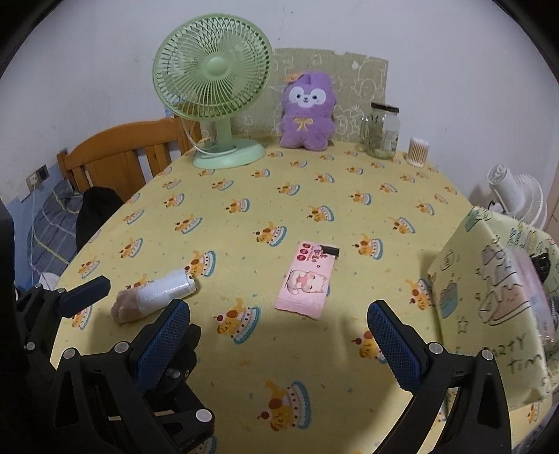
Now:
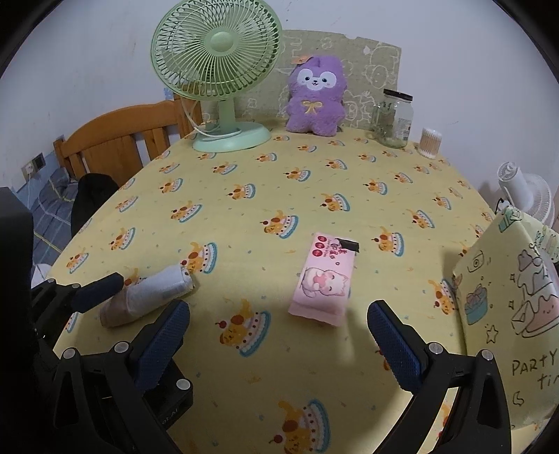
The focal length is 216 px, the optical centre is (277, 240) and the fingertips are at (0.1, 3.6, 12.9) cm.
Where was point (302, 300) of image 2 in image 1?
[286, 297]
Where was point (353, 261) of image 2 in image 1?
[332, 264]
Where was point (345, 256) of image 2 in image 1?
[326, 260]
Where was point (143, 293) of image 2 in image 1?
[151, 294]
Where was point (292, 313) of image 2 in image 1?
[278, 308]
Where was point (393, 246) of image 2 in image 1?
[373, 251]
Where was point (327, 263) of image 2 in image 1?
[309, 266]
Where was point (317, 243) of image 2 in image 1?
[301, 249]
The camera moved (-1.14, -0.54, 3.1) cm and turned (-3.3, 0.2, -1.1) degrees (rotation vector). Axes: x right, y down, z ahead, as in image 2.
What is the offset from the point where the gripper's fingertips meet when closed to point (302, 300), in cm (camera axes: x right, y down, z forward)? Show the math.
Match in image 1: (286, 297)
Lens distortion: small
With the camera's turn undone = (286, 297) rotated by (3.3, -0.2, 1.1) degrees = (284, 284)
Disparity in x = 284 - 302 = -18 px
Pixels from centre = 284 - 277 = 7 px
Depth = (focal length * move right - pixels from centre * move ahead) / disparity = (216 * (-1.14) - 7 * 3.1) / (-18) = (-246.24 - 21.7) / (-18) = -267.94 / (-18) = 14.9 cm
Right of the camera: about 1.7 cm
Down from the camera: about 4.3 cm
Offset = (right, down, depth) - fingertips = (1.7, 4.3, 14.9) - (0.1, 3.6, 12.9) = (1.6, 0.7, 2.0) cm
If I closed now, would that point be between the fingertips? no
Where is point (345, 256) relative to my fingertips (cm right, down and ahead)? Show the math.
Match in image 1: (326, 260)
Lens distortion: too large to triangulate
Depth by eye: about 17.9 cm
Right of the camera: about 5.8 cm
Down from the camera: about 1.4 cm
Offset = (right, down, depth) - fingertips = (5.8, 1.4, 17.9) - (0.1, 3.6, 12.9) = (5.7, -2.2, 5.0) cm
If I closed now, would that point be between the fingertips? no
